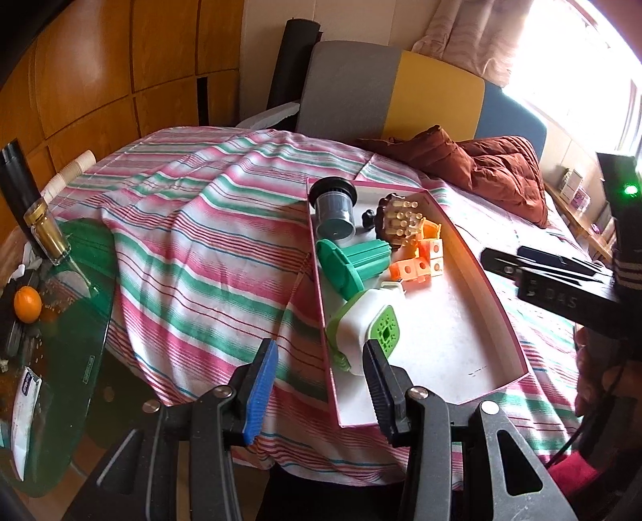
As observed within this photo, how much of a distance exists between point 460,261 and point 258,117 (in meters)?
0.75

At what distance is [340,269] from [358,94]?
923 mm

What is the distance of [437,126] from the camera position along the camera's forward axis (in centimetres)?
38.2

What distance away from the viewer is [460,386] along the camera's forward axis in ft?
0.56

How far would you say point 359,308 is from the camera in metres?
0.16

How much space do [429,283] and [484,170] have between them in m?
0.38

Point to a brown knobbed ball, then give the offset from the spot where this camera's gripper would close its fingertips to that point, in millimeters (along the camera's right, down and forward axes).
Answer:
(401, 219), offset (86, -98, 110)

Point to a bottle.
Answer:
(40, 225)

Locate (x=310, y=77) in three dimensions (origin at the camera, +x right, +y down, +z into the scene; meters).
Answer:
(-0.035, -0.832, 0.757)

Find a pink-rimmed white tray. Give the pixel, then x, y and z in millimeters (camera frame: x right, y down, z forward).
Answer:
[478, 281], at (175, 1, 232)

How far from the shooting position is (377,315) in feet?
0.51

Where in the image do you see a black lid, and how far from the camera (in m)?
[334, 184], 0.256 m

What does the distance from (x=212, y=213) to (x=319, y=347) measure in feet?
0.73

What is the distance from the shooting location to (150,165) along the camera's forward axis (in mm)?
392

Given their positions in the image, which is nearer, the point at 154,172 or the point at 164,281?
the point at 164,281

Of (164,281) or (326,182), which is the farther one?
(326,182)

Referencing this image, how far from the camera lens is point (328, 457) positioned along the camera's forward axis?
0.469 ft

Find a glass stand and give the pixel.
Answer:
[72,321]

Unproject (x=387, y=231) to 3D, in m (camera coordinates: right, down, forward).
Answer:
(0.070, -0.050, 0.240)

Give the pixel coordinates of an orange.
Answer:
[27, 305]

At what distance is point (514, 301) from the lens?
24.9 cm

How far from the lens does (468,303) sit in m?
0.23

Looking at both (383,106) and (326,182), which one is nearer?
(326,182)
